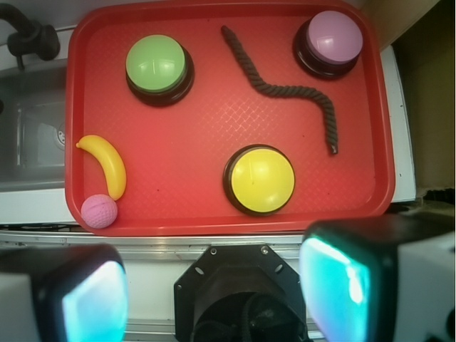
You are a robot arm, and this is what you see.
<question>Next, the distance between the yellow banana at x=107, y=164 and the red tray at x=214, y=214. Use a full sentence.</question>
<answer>The Euclidean distance from the yellow banana to the red tray measures 0.145m.</answer>
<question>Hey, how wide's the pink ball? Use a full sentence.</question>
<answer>To fit around the pink ball, the fingers should spread 0.042m.</answer>
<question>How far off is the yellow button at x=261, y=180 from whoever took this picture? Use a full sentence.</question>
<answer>The photo places the yellow button at x=261, y=180 at a depth of 0.262m.</answer>
